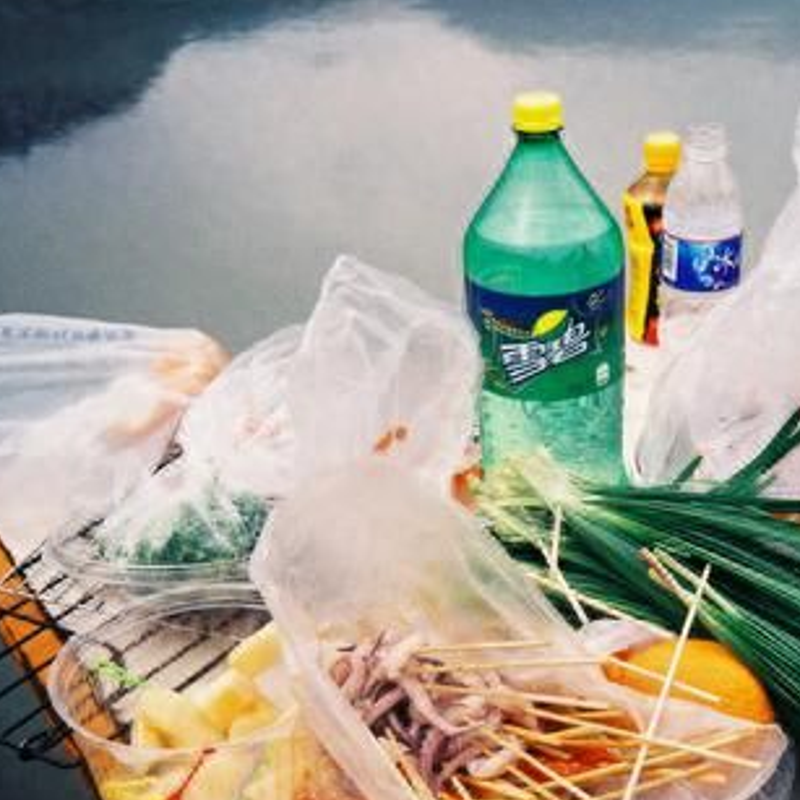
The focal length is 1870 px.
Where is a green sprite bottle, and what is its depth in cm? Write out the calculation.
Pixel: (548, 306)
Endpoints: (532, 92), (558, 462)
Span in the image = √((558 - 532)² + (462 - 92)²) = 371 px
Physical span ≈ 24.8 cm
Depth = focal length · physical span / span in the image = 1870 · 24.8 / 371 = 125.0 cm
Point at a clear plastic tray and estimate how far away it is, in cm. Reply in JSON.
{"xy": [175, 772], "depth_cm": 111.7}
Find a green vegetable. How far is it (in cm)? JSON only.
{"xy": [767, 600], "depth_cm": 114.1}
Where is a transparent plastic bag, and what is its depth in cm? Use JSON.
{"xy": [485, 598], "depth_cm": 110.7}
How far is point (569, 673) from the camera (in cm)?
107.9
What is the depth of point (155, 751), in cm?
111.1
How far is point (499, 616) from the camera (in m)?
1.106
